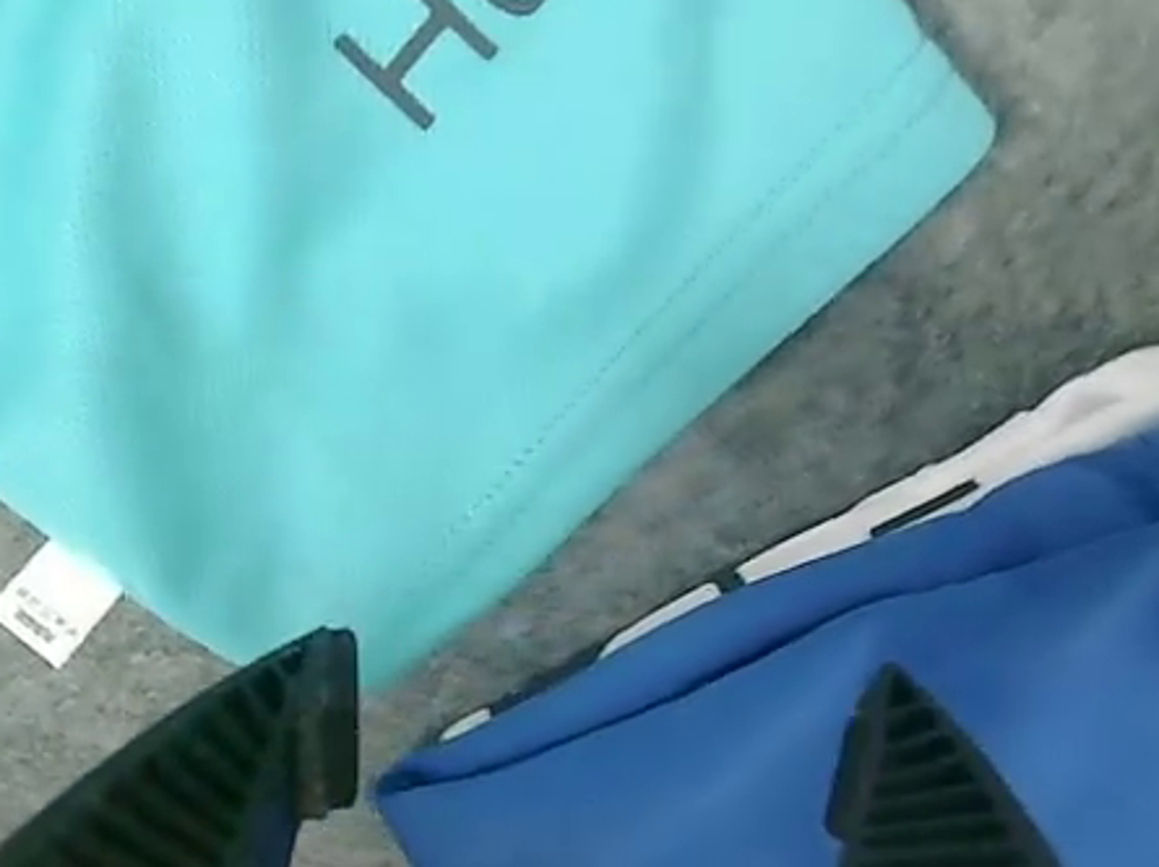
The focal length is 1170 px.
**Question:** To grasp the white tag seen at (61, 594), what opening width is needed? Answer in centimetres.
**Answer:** approx. 1.6 centimetres

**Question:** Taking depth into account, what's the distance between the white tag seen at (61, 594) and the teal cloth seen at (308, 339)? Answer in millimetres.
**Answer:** approx. 65 millimetres

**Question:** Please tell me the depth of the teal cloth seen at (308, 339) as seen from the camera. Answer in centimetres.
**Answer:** approx. 19.6 centimetres

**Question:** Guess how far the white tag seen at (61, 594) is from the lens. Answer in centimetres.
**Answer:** approx. 21.1 centimetres

